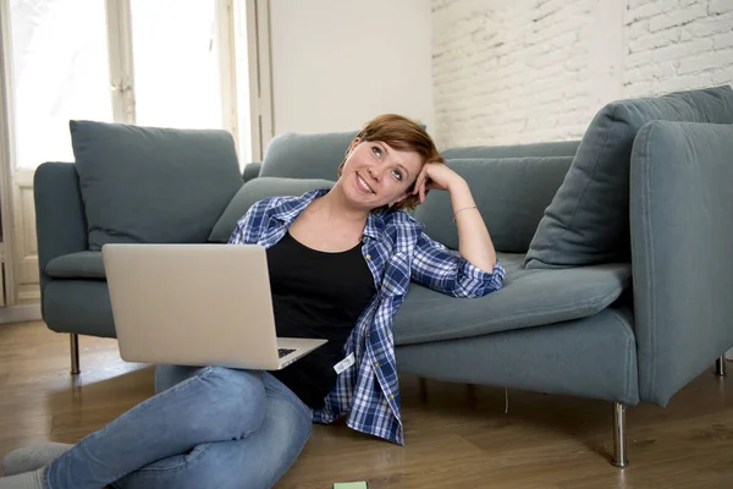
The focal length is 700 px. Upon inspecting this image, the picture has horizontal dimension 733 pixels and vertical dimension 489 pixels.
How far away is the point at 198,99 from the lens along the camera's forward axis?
14.9 ft

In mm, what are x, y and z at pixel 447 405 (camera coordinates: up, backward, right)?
(-499, -2180, 252)

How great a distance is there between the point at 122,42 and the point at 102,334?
2353 mm

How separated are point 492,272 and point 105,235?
1.62 metres

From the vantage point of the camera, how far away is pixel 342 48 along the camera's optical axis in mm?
4828

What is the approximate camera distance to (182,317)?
131 cm

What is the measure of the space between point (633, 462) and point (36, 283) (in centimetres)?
355

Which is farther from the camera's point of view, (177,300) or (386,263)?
(386,263)

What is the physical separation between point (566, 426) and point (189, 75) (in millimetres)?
3442

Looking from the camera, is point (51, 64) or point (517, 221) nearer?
point (517, 221)

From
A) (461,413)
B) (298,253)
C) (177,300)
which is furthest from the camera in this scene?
(461,413)

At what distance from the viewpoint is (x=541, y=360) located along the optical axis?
1696 millimetres

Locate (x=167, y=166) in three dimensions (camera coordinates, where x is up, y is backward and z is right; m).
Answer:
(0.31, -2.84, -0.80)

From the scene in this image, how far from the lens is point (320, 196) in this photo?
184 cm

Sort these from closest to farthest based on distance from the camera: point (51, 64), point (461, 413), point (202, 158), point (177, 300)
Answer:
1. point (177, 300)
2. point (461, 413)
3. point (202, 158)
4. point (51, 64)

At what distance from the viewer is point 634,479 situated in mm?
1582

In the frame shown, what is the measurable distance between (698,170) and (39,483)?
1.54 m

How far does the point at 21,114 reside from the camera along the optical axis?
410 cm

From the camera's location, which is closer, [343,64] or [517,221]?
[517,221]

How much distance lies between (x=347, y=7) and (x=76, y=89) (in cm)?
186

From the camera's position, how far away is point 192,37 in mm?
4504

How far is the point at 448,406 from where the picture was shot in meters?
2.17

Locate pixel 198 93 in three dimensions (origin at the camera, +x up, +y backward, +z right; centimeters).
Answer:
(97, -453, -108)
